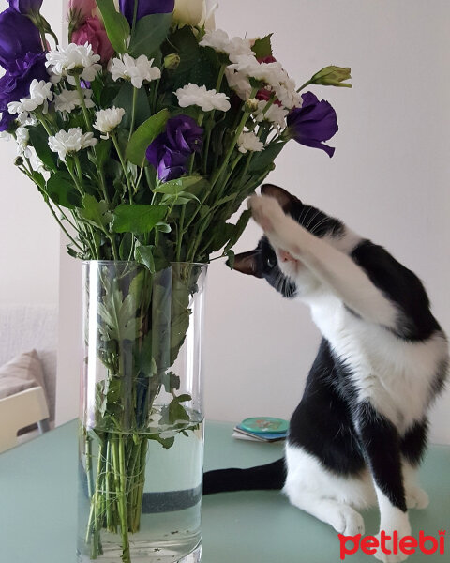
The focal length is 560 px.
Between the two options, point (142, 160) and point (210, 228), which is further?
point (210, 228)

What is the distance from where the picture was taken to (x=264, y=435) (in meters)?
1.08

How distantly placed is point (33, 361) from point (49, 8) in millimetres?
1073

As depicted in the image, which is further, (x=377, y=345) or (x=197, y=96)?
(x=377, y=345)

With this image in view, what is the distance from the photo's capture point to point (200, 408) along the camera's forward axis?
23.1 inches

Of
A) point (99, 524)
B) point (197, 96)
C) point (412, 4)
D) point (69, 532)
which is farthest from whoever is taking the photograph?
point (412, 4)

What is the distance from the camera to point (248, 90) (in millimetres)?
506

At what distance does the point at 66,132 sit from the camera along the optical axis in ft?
1.57

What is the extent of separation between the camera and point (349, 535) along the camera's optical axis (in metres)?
0.69

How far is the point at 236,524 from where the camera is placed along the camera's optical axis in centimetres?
72

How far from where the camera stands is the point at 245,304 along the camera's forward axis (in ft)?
4.10

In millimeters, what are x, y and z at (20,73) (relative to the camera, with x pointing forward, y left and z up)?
(466, 172, 174)

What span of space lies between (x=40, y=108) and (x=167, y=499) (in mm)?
385

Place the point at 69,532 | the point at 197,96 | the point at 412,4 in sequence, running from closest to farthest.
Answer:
the point at 197,96 → the point at 69,532 → the point at 412,4

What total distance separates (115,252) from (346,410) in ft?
1.43

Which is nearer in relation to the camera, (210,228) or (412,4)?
(210,228)

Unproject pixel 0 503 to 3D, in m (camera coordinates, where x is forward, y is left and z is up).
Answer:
(0.75, 0.30, -0.30)

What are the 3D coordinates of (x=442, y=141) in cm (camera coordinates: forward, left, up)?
(110, -43, 28)

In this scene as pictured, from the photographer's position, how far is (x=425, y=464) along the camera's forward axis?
3.25 ft

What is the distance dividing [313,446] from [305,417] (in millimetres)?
47

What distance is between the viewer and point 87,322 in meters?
0.55

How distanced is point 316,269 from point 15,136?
1.23 ft

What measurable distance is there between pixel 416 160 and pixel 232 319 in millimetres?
515
